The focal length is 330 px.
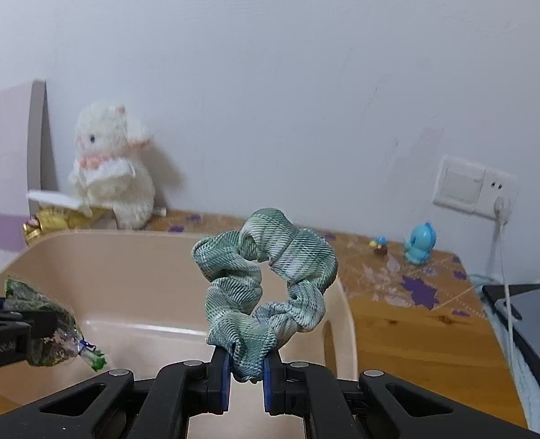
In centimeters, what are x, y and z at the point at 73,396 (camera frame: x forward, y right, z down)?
(6.6, -5.0, 4.3)

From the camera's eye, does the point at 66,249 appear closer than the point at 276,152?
Yes

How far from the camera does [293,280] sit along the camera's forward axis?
13.1 centimetres

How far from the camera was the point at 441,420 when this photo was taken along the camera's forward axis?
5.7 cm

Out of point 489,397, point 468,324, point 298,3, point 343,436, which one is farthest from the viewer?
point 298,3

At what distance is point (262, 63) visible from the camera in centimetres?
53.0

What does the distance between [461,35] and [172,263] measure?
0.571 meters

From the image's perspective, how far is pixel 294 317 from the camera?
0.125 metres

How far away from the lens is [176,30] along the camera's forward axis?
0.520 meters

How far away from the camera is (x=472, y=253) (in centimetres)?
59.6

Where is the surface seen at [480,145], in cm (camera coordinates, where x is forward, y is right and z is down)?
(51.6, 37.6, -14.7)

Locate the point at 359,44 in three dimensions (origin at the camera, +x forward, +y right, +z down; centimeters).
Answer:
(49.2, 14.8, -29.1)

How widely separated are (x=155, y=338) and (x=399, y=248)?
0.445 m

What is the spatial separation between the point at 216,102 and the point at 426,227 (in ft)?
1.352

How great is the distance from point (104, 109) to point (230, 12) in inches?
10.52

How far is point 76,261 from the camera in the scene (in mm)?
321

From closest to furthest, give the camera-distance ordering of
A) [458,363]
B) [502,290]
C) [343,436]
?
[343,436] → [458,363] → [502,290]

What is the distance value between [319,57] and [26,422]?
1.884 feet

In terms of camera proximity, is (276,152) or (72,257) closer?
(72,257)

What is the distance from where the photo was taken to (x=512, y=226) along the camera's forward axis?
558mm

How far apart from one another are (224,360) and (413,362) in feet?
1.041

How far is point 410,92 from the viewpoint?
1.672 ft

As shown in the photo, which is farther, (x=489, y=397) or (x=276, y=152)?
(x=276, y=152)
